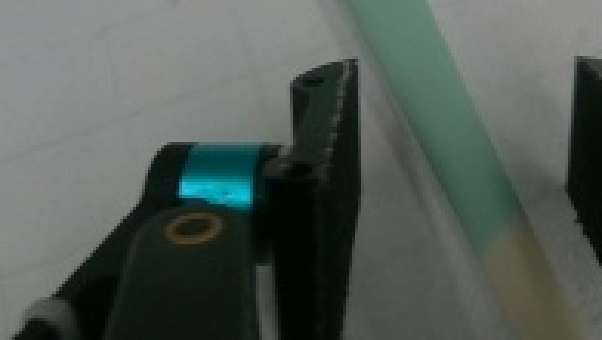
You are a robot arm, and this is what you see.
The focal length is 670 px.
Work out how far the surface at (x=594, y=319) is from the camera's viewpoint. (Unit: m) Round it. Around 0.10 m.
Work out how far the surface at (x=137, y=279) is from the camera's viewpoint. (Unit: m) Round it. Around 0.06 m.
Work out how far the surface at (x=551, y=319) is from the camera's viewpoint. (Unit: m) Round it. Around 0.10 m.
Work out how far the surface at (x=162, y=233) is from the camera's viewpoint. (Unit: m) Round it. Around 0.07 m.
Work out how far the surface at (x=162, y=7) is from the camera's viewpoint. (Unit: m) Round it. Around 0.13 m.
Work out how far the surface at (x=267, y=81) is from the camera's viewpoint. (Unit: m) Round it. Around 0.12 m.
